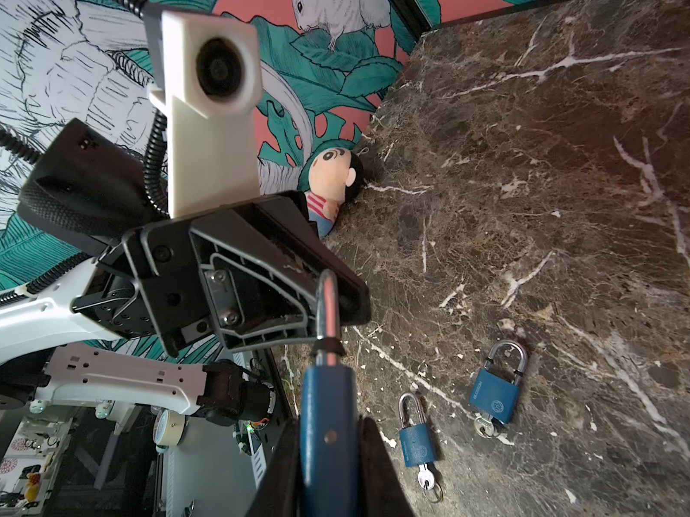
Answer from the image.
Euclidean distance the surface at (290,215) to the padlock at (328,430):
9.7 centimeters
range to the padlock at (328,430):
6.6 centimeters
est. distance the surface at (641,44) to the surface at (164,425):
110.7 centimeters
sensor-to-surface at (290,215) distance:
14.1 centimeters
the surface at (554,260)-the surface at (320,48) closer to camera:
the surface at (554,260)
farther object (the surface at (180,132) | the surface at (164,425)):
the surface at (164,425)
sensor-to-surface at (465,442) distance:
30.1 centimeters
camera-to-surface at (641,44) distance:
33.6 centimeters
